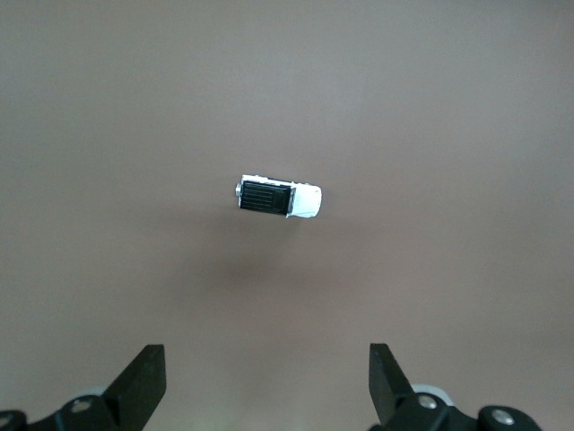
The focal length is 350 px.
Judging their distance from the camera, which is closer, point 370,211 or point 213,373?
point 370,211

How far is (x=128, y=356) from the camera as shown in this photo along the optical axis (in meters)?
0.61

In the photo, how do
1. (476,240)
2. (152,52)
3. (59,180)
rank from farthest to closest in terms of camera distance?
(476,240) > (59,180) > (152,52)

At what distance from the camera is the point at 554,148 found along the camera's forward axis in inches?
21.89

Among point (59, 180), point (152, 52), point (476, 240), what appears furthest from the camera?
point (476, 240)

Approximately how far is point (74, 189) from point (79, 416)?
0.54 metres

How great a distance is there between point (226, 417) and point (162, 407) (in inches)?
4.64

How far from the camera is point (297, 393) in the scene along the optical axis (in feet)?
2.08

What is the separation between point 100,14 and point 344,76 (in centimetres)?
36.5

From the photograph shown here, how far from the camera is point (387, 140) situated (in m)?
0.55

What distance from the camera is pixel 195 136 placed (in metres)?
0.54

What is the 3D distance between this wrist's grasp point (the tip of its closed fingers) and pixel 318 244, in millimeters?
418

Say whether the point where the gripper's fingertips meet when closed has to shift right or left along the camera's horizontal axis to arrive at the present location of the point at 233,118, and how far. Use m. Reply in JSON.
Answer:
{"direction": "left", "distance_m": 0.076}

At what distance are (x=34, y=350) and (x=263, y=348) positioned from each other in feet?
1.30

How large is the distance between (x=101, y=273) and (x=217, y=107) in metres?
0.33

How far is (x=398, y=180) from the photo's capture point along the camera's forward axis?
1.835 ft

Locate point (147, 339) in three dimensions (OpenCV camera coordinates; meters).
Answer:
(-0.248, 0.210, 0.603)

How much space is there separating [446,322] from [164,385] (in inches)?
22.44

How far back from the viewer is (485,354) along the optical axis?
0.63m

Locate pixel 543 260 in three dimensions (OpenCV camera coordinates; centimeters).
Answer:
(44.0, 7.2, 59.6)

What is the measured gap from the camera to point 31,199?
547 millimetres

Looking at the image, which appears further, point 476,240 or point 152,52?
point 476,240

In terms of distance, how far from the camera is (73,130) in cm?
52.8

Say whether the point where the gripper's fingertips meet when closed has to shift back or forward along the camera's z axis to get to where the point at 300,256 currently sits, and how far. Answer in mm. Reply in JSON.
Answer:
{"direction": "forward", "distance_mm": 417}

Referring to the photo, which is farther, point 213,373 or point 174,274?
point 213,373

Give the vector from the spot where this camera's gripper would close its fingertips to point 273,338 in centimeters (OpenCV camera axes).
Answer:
(-1.7, 14.6, 44.6)

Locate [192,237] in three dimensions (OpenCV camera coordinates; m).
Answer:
(-0.159, 0.030, 0.568)
